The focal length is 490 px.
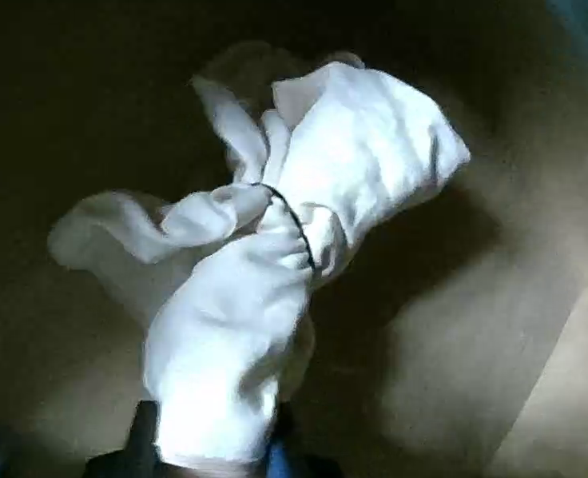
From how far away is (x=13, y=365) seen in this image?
5.08 inches

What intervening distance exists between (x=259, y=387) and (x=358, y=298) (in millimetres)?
88

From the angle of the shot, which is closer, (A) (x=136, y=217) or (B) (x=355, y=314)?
(A) (x=136, y=217)

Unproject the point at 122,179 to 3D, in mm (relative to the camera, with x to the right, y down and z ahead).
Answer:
(-55, -20, 154)

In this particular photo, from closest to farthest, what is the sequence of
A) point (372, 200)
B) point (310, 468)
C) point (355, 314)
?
point (310, 468), point (372, 200), point (355, 314)

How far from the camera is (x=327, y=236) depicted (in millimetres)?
125

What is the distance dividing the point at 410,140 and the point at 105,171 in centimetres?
9.6

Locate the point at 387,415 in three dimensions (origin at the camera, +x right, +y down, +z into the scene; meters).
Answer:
(0.038, 0.068, 0.186)

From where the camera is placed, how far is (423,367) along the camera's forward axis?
198mm

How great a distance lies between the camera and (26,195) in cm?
13.9

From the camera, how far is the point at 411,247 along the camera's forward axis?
20.4cm

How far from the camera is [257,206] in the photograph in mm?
132

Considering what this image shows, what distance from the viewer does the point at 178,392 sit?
0.336 ft

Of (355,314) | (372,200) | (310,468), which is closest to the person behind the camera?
(310,468)

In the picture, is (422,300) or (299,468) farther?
(422,300)

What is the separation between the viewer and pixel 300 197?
0.423 ft

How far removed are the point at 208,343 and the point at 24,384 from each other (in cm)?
6.9

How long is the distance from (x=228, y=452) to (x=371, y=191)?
7.7 cm

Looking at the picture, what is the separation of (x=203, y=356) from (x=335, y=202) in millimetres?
52

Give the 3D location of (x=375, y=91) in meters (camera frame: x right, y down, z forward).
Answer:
(0.025, -0.044, 0.143)

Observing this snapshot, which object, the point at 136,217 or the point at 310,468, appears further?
the point at 136,217

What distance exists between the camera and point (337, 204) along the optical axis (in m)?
0.129

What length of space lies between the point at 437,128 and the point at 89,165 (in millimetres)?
110
